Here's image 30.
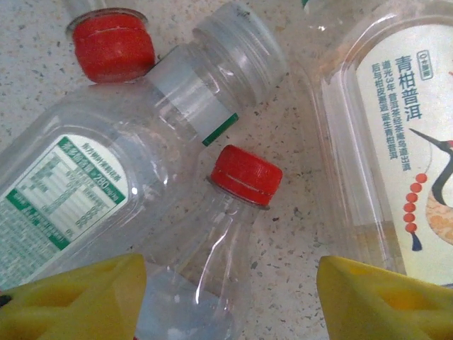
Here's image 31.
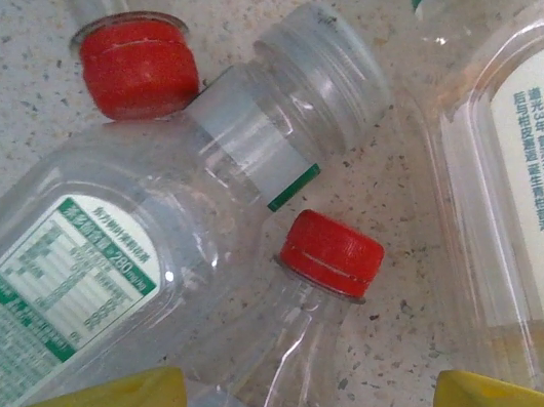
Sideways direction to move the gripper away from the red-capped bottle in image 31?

right

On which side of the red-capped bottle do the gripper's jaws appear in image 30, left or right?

right

